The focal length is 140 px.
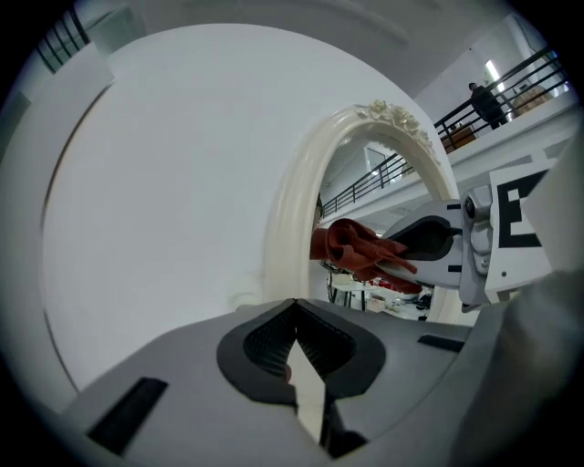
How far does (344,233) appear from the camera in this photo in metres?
0.151

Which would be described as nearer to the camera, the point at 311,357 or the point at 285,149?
the point at 311,357

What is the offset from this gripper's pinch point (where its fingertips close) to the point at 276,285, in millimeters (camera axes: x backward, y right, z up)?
(-30, -26, -3)

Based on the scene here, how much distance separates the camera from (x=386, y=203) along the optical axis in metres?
2.763

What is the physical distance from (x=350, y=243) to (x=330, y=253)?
2.5cm

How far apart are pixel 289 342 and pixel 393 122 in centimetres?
42.6

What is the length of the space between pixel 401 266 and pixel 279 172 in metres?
0.175

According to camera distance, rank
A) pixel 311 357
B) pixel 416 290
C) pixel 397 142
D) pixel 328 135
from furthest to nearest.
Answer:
pixel 397 142 > pixel 328 135 > pixel 416 290 > pixel 311 357

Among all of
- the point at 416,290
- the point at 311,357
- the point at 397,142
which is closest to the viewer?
the point at 311,357

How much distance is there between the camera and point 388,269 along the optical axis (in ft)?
0.444

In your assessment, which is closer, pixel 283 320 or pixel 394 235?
pixel 283 320

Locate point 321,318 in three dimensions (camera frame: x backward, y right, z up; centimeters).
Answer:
(-7.5, 1.8, -5.4)

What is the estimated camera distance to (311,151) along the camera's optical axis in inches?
6.58

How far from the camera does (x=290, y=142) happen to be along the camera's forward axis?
16.7 centimetres

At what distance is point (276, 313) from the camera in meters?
0.082

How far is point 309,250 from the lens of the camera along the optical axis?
0.154 meters

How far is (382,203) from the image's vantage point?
2871mm

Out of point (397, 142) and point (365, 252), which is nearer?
point (365, 252)

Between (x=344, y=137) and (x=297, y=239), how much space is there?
0.180 metres

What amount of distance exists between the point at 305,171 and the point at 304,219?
6.2 centimetres

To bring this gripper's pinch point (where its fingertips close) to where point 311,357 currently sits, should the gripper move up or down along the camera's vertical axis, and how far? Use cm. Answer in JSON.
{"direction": "down", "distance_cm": 4.2}

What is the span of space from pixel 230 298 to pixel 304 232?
10.8 centimetres

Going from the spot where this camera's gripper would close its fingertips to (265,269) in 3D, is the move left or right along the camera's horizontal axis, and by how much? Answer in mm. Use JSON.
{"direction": "left", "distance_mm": 36}

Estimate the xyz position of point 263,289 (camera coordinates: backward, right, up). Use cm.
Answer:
(-13.7, -3.1, -6.1)

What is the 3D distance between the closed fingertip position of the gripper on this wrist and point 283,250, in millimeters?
52

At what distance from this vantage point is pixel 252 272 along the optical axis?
0.452 ft

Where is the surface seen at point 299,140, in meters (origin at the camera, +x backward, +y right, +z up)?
(-0.170, 0.010, 0.128)
